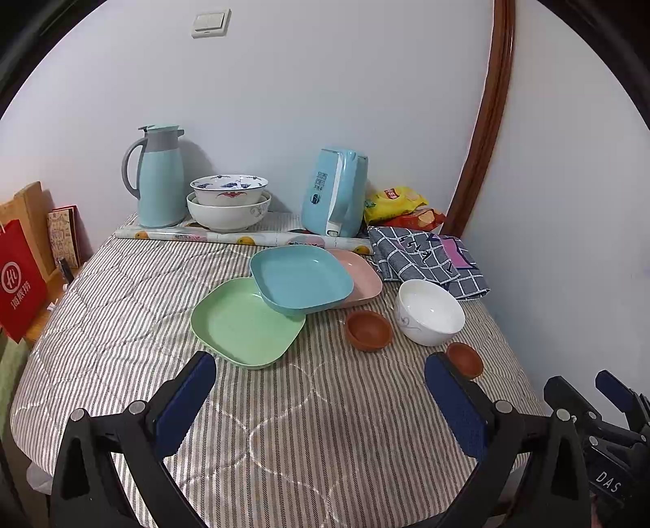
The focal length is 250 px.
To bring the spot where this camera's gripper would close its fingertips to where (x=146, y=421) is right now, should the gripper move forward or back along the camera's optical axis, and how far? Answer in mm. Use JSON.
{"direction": "back", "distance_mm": 75}

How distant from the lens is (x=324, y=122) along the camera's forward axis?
0.535 meters

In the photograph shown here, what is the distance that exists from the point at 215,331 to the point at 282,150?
0.474 meters

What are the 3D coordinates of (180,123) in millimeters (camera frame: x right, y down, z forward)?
(-355, -402, 462)

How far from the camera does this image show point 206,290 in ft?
1.242

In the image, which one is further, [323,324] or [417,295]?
[417,295]

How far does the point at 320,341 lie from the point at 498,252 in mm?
578

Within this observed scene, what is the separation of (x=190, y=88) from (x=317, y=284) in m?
0.576

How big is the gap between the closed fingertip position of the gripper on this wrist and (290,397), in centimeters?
17.6

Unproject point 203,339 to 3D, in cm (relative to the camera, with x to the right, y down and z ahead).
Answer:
(-15.2, 7.4, 29.3)

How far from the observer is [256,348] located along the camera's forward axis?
312 mm

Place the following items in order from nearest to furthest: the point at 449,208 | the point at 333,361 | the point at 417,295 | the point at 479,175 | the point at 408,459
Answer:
the point at 408,459
the point at 333,361
the point at 417,295
the point at 479,175
the point at 449,208

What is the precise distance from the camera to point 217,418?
230mm

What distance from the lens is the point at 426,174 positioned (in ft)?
2.152

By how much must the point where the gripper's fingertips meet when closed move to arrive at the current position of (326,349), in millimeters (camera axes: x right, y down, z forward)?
(8, 58, 208)

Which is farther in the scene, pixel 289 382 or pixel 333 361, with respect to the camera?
pixel 333 361

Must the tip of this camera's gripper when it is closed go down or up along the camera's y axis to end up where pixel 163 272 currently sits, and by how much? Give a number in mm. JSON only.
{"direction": "up", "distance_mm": 53}

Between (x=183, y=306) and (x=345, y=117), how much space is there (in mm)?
566

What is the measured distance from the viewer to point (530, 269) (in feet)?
1.508

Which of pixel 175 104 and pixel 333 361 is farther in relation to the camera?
pixel 175 104

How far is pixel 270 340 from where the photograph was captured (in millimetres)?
327

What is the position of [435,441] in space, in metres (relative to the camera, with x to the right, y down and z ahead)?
(0.144, 0.201, 0.244)

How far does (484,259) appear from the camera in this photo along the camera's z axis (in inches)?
24.92

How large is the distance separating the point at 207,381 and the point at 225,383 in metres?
0.197

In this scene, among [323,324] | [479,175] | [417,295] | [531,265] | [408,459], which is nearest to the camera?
[408,459]

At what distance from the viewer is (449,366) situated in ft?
0.293

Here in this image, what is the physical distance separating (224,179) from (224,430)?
1.826ft
